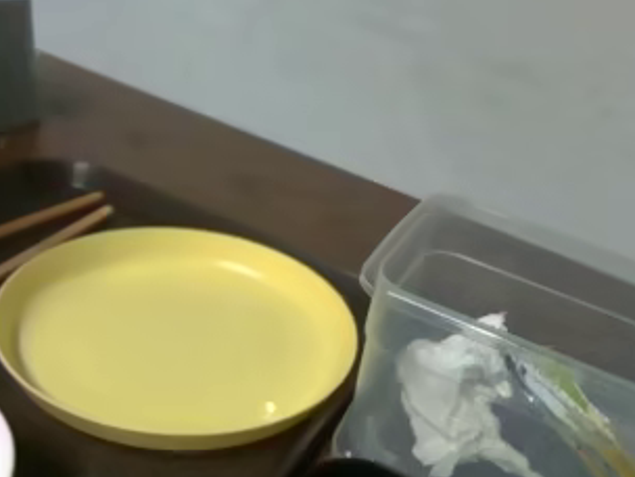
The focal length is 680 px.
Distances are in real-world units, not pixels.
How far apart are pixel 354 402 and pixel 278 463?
4.9 cm

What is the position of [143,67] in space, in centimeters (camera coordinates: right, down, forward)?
(-17.1, -17.1, 74.0)

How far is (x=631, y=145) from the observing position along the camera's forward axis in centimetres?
53.5

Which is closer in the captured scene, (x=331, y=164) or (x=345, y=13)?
(x=345, y=13)

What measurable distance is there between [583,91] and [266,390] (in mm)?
366

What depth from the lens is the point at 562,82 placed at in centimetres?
54.8

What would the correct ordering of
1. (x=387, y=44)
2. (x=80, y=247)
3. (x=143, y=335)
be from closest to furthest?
(x=143, y=335) < (x=80, y=247) < (x=387, y=44)

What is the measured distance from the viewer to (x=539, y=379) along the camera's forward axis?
27.3 centimetres

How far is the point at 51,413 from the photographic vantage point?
32.5cm

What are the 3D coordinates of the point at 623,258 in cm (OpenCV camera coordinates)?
(26.8, 1.6, 56.0)

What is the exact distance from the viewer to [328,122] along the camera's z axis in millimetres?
660

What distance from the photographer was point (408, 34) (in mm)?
598

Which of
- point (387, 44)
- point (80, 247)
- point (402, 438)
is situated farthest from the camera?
point (387, 44)

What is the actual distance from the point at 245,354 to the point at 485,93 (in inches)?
13.00

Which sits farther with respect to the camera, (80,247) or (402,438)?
(80,247)

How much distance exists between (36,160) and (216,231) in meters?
0.138

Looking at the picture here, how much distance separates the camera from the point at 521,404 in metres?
0.281

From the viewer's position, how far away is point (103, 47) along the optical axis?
2.475ft

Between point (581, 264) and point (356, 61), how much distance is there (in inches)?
13.00

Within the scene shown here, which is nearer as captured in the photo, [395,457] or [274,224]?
[395,457]

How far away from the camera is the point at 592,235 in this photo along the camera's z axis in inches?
22.49

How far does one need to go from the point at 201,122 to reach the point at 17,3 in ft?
0.600

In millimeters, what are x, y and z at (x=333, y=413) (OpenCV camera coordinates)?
(9, 91, 350)
